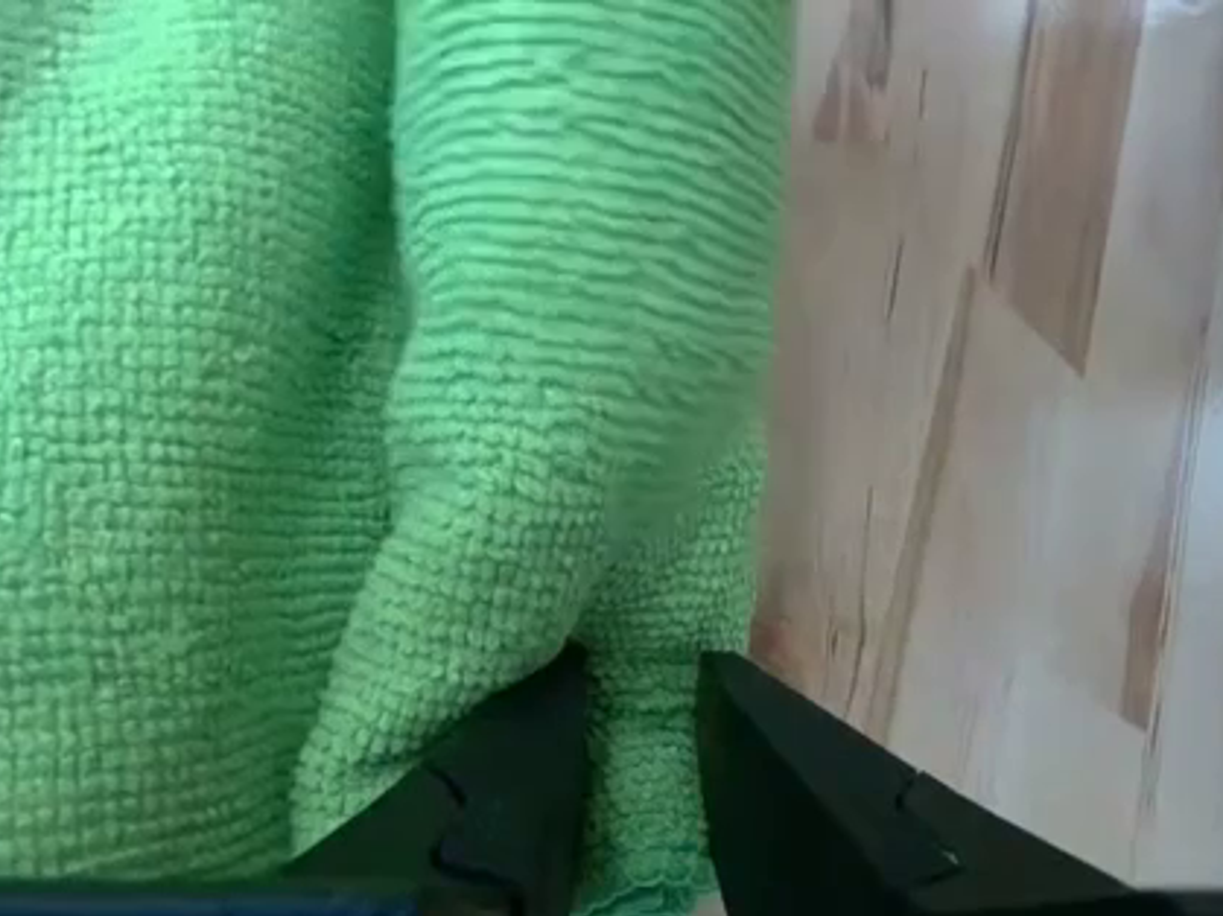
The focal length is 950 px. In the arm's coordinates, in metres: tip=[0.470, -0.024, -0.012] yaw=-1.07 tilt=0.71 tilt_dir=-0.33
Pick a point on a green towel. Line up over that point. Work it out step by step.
Green towel: at (197, 322)
Spot straight below the gripper: (652, 698)
Gap right in the picture ≈ -0.051 m
Gap up in the picture ≈ 0.037 m
Picture right, in the arm's axes = (cos(yaw), sin(yaw)) = (cos(-1.07), sin(-1.07)) = (0.480, -0.877)
Picture up, in the arm's axes = (-sin(yaw), cos(yaw)) = (0.877, 0.480)
Move = gap right · picture right + gap up · picture up = -0.051 · (0.480, -0.877) + 0.037 · (0.877, 0.480) = (0.008, 0.062) m
Target = tip + move = (0.470, -0.024) + (0.008, 0.062) = (0.478, 0.038) m
Length of the move = √(0.008² + 0.062²) = 0.063 m
Lined up to begin with (within 0.02 m)? 0.063 ≥ 0.02, so no
